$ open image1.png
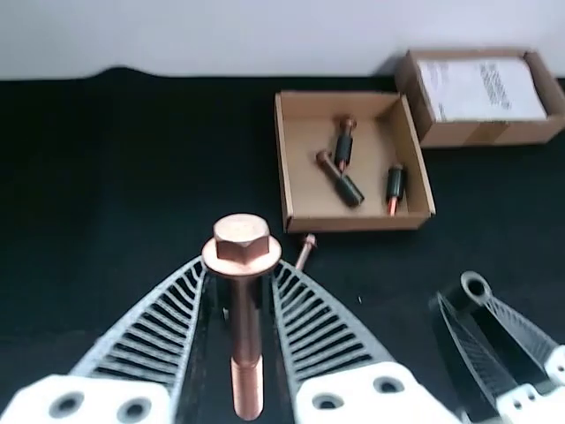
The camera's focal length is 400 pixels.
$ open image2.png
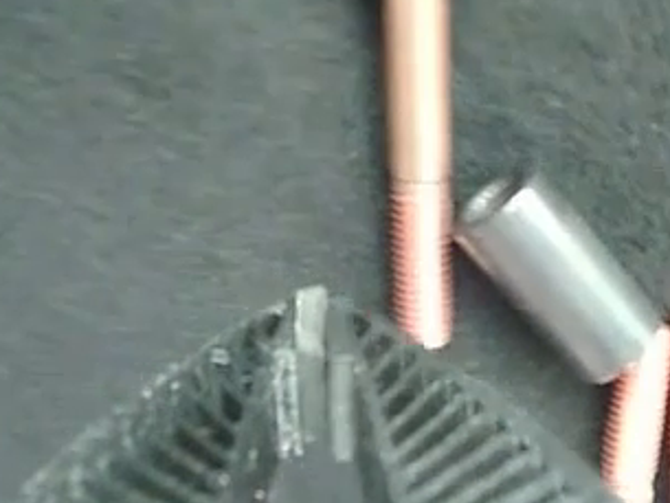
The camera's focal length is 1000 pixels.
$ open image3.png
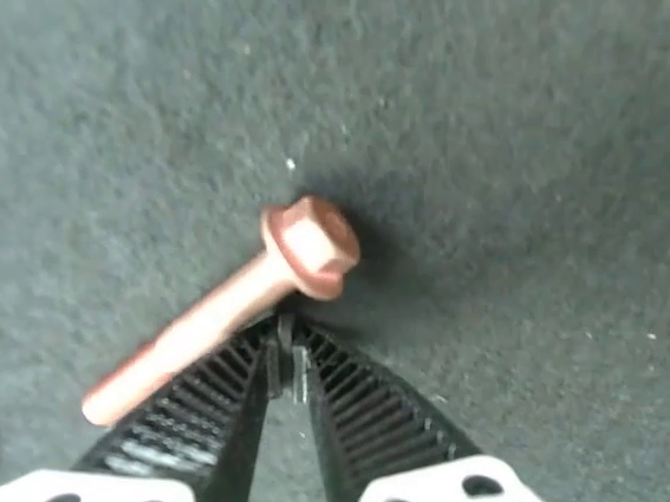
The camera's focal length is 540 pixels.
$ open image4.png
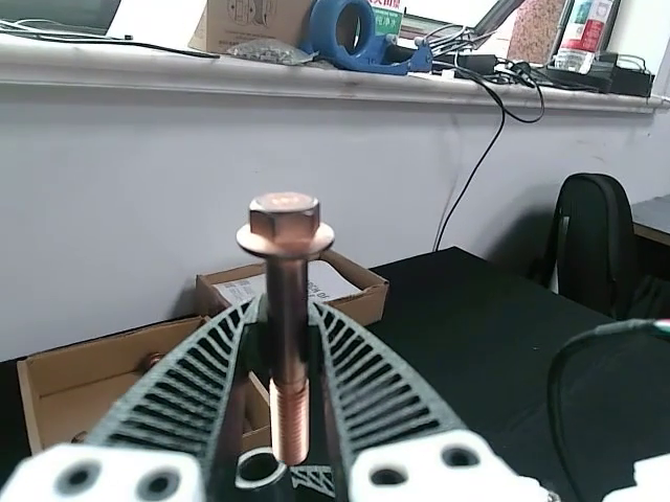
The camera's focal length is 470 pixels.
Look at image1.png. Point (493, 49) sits 61.0 centimetres from the camera.
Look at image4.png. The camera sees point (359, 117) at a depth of 69.3 centimetres.
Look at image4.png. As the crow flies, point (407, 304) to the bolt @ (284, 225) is 63.2 centimetres.
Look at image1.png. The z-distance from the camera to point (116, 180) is 50.3 centimetres.
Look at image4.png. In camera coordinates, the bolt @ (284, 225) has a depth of 10.7 centimetres.
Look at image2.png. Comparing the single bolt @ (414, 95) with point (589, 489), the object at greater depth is the single bolt @ (414, 95).
